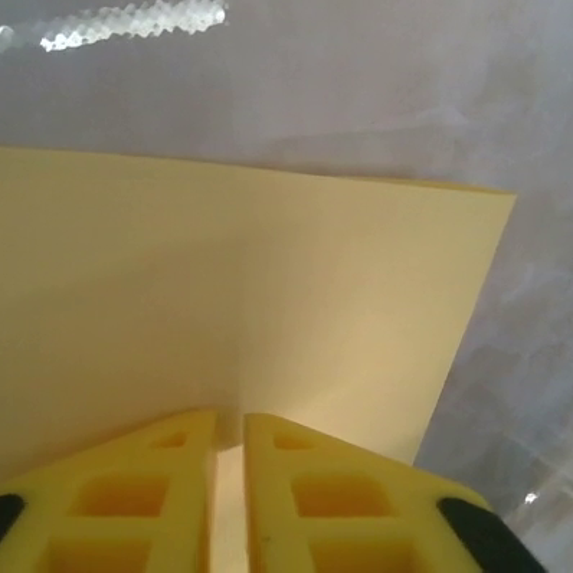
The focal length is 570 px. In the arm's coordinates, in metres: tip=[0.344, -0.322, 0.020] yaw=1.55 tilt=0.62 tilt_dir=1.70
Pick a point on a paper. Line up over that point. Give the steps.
Paper: pixel (92, 300)
Where the gripper would land: (225, 432)
Gap right in the image ≈ -0.021 m
Gap up in the image ≈ 0.032 m
Image right, in the arm's axes = (cos(yaw), sin(yaw)) = (cos(1.55), sin(1.55)) = (0.021, 1.000)
Image up, in the arm's axes = (-sin(yaw), cos(yaw)) = (-1.000, 0.021)
Move = gap right × image right + gap up × image up = -0.021 × (0.021, 1.000) + 0.032 × (-1.000, 0.021) = (-0.032, -0.020) m
Target = tip + move = (0.344, -0.322) + (-0.032, -0.020) = (0.312, -0.342) m
Distance to move = √((-0.032)² + (-0.020)²) = 0.038 m
Lined up before the move (within 0.02 m)? 0.038 ≥ 0.02, so no
